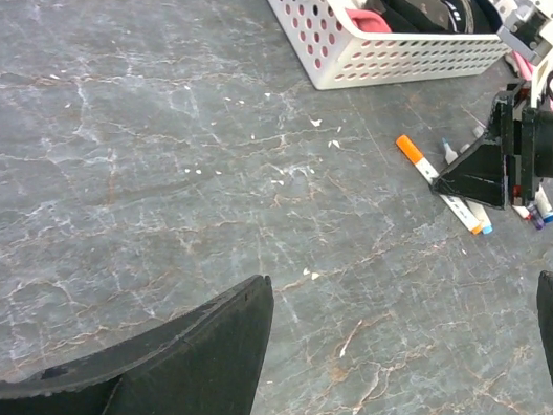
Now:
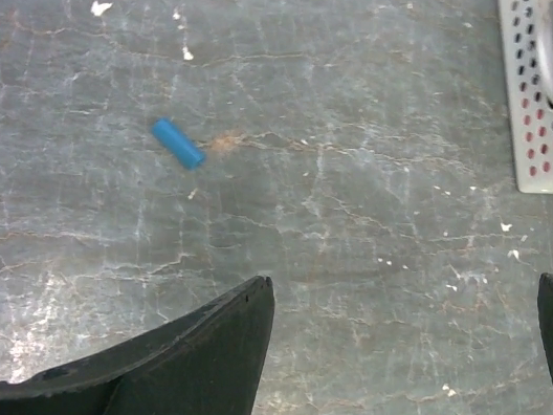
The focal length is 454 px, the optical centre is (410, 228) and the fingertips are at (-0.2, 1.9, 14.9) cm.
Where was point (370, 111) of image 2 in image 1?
[125, 42]
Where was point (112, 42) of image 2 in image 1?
out of view
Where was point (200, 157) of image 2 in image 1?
out of view
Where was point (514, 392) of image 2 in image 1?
[383, 262]
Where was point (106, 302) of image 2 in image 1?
out of view
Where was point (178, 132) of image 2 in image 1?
out of view
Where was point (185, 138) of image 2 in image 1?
out of view
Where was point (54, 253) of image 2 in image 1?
out of view
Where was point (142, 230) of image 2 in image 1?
out of view
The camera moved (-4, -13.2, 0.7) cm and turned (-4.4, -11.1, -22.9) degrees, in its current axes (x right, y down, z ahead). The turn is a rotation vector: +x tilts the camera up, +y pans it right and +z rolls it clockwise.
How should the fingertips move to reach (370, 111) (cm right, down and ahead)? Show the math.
Same point in image 1: (125, 42)
Lens distortion: small
Without the rotation = (125, 42) rotated by (4.4, 11.1, 22.9) degrees = (319, -60)
Disparity in y = -60 - 111 = -171 px
Pixels from centre = -60 - 228 = -288 px
Depth = (focal length * move down - pixels from centre * move ahead) / disparity = (454 * (-13.2) - (-288) * 0.7) / (-171) = (-5992.8 - (-201.6)) / (-171) = -5791.2 / (-171) = 33.9 cm
Right of the camera = (x - centre x) * depth / focal length = (370 - 410) * 33.9 / 454 = -3.0 cm
Down from the camera = (y - centre y) * depth / focal length = (111 - 228) * 33.9 / 454 = -8.7 cm
From the fingertips = (right, down, depth) - fingertips = (-3.0, -8.7, 33.9) - (-0.2, 1.9, 14.9) = (-2.8, -10.6, 19.0) cm
Would closing now pinch that exact spot? no
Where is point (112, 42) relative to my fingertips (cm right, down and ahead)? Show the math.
Same point in image 1: out of view, so can't triangulate
Depth ≈ 25.1 cm
Right of the camera ≈ -16.7 cm
Down from the camera ≈ -10.4 cm
From the fingertips = (right, down, depth) - fingertips = (-16.7, -10.4, 25.1) - (-0.2, 1.9, 14.9) = (-16.5, -12.3, 10.2) cm
Would closing now pinch that exact spot? no
